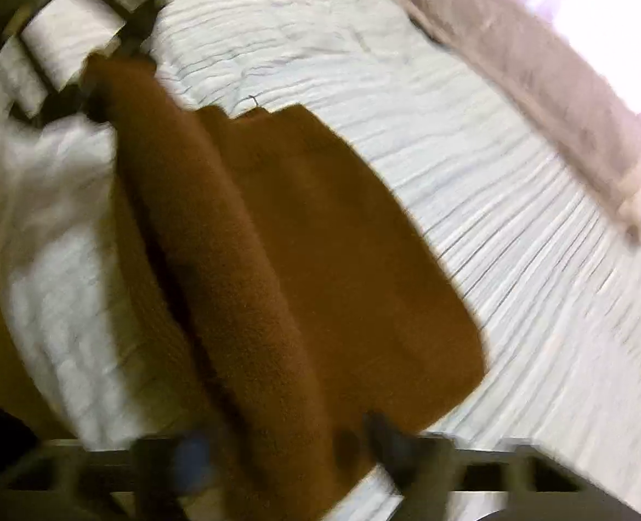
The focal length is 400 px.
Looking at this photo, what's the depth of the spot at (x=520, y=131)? 18.7 in
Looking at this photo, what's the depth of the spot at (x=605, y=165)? 18.2 in
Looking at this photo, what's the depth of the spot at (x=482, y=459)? 3.1 in
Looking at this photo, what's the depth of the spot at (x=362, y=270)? 9.7 in
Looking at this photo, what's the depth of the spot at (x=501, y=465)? 2.9 in
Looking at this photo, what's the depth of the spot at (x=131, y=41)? 6.5 in
